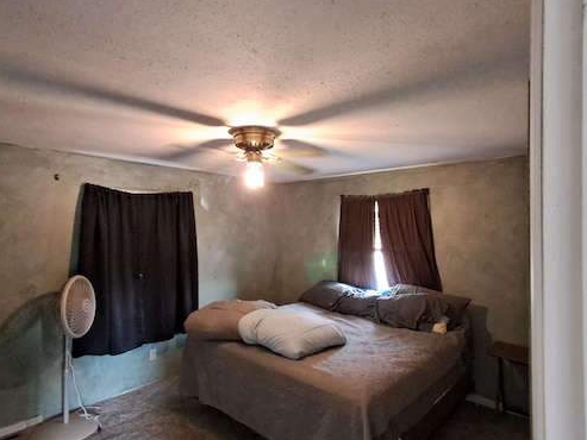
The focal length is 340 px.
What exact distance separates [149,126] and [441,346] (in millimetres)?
2654

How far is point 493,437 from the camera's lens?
2.72m

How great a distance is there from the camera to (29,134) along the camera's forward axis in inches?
87.9

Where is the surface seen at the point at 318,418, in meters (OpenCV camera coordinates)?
(0.14, 1.14, 2.01)

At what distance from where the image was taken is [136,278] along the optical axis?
3.19m

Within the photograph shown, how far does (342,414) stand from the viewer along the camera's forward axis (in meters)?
1.91

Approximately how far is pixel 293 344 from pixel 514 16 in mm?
2132

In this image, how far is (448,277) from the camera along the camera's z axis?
3.46 metres

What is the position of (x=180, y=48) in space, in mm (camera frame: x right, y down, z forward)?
(-400, -606, 1133)

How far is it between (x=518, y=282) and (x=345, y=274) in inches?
66.6

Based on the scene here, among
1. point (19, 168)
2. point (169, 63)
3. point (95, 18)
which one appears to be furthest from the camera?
point (19, 168)

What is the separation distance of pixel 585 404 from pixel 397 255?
3.46 metres

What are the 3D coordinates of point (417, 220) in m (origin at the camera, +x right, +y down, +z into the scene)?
(1.28, 0.00, 3.58)

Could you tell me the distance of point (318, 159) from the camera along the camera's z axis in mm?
3102

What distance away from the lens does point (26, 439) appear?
249 cm

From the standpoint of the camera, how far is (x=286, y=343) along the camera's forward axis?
2.42 meters

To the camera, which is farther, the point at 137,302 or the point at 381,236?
the point at 381,236

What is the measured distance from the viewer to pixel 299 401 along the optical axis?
6.88 ft

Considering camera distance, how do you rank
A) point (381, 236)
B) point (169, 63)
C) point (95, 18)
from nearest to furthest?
point (95, 18) → point (169, 63) → point (381, 236)

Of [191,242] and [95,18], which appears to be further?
[191,242]

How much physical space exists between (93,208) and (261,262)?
2.25 meters

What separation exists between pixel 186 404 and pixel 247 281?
5.33 ft

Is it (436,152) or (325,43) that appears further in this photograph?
(436,152)
